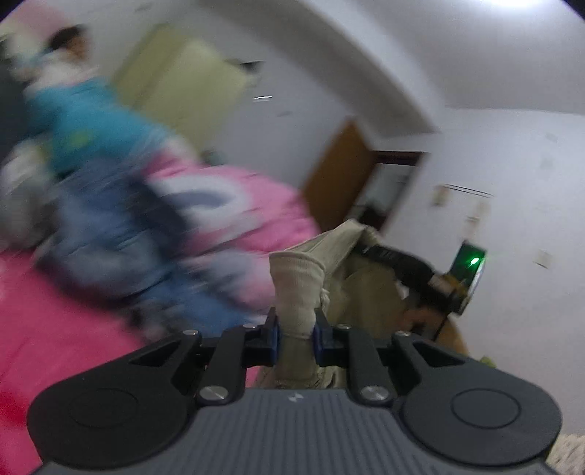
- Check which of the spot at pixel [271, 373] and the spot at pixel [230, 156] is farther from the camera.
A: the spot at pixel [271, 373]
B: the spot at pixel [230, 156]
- B
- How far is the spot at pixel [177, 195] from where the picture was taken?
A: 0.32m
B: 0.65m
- B
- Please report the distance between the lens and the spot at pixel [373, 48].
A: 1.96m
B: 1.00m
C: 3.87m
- A
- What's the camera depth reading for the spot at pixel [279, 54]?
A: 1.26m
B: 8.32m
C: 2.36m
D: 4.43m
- C
